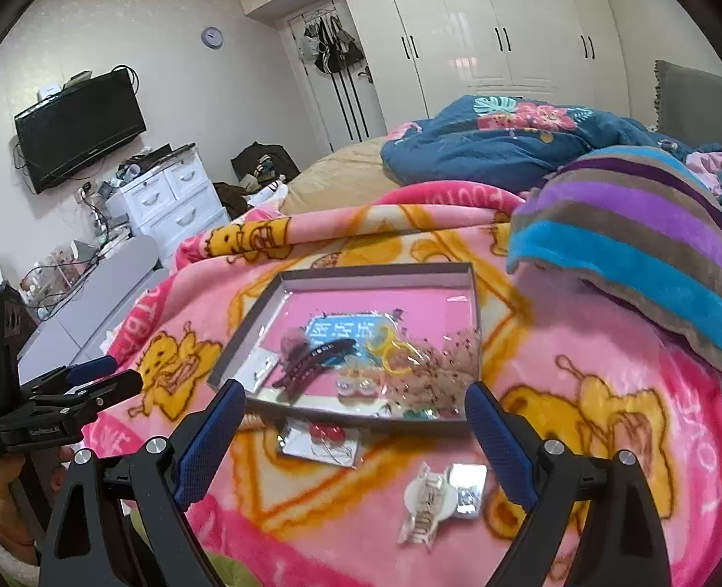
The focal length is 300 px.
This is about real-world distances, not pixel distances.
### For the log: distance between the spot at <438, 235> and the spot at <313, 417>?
about 36.6 centimeters

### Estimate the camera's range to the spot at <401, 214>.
about 51.8 centimeters

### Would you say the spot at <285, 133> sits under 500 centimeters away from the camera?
yes

